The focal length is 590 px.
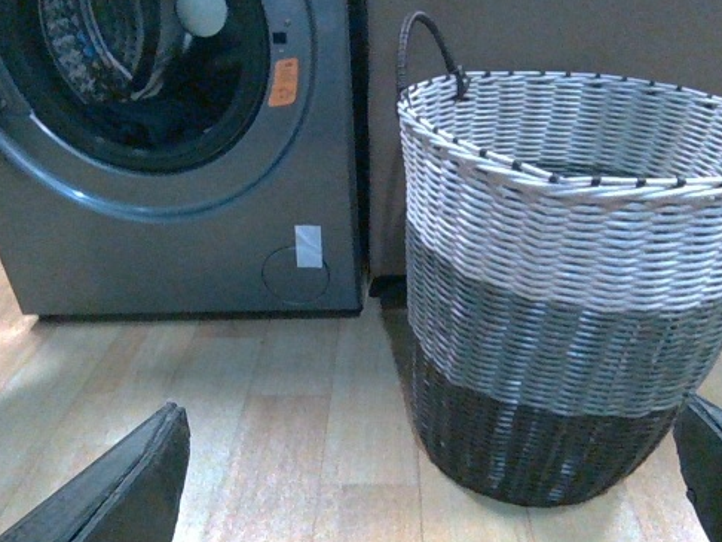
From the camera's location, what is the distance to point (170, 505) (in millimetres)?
92

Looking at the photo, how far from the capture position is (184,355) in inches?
37.46

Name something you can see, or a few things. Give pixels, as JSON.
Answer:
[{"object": "woven basket", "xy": [592, 287]}]

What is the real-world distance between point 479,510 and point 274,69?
1.975ft

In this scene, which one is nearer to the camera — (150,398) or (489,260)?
(489,260)

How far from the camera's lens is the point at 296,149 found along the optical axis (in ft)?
2.682

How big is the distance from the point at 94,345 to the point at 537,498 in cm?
71.9

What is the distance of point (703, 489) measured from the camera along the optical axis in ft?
0.289

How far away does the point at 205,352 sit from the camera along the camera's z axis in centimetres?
95.5

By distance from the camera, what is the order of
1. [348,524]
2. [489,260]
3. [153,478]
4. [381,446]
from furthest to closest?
[381,446], [348,524], [489,260], [153,478]

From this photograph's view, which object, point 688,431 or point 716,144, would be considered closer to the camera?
point 688,431

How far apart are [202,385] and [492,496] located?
1.477 ft

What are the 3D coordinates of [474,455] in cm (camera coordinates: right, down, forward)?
(13.2, 21.5, 68.3)

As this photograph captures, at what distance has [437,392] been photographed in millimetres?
687

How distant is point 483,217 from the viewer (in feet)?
1.730

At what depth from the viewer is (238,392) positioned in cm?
87.7

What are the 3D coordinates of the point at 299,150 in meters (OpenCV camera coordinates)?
(-0.085, -0.165, 0.818)

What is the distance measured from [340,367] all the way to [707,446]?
844 mm
